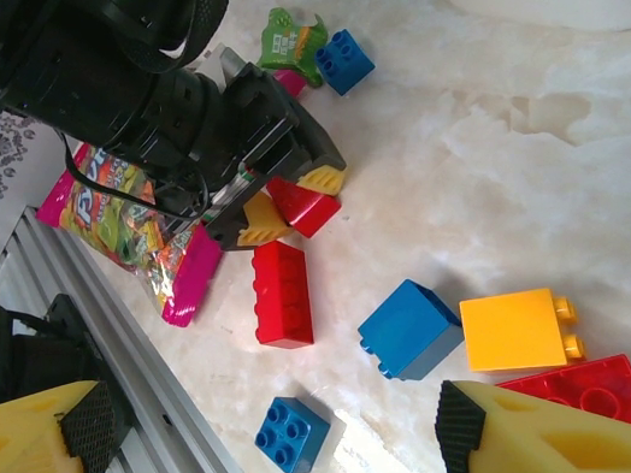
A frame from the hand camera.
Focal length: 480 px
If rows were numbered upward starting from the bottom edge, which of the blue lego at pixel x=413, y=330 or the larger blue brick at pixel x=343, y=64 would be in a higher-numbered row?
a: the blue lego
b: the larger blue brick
b: the larger blue brick

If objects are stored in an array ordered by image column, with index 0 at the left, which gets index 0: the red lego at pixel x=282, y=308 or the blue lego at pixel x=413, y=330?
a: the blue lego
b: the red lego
b: the red lego

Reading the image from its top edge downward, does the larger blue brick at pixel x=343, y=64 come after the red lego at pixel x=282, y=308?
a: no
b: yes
a: no

